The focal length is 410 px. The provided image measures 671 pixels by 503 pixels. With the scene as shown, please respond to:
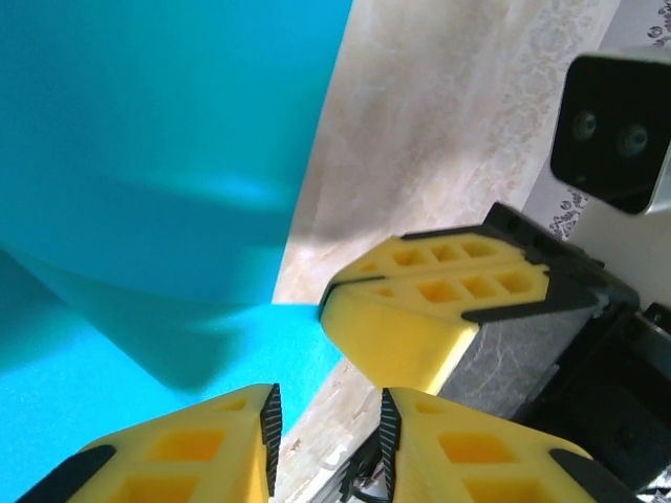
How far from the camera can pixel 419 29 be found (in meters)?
0.153

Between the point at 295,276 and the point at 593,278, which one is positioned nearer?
the point at 593,278

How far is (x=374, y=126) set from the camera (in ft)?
0.516

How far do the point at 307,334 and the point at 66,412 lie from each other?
107mm

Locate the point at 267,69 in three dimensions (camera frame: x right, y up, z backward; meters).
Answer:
(-0.015, 0.047, -0.103)

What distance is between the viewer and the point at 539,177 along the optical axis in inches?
23.43

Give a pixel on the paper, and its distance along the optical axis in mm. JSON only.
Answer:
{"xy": [157, 126], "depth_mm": 87}

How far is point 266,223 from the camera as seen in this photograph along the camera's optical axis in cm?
13.1

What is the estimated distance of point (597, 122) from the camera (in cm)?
12.6

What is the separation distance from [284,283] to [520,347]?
8.3cm

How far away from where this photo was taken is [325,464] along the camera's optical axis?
323 mm

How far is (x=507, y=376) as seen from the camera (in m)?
0.112

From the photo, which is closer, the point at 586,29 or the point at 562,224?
the point at 586,29

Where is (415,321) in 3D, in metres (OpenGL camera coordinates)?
(0.022, -0.017, -0.106)

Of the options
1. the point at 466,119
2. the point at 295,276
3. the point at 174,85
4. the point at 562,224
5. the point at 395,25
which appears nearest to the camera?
the point at 174,85

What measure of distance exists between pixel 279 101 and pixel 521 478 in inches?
3.93

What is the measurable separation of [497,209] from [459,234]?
0.040 meters

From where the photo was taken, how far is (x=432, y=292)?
12.0cm
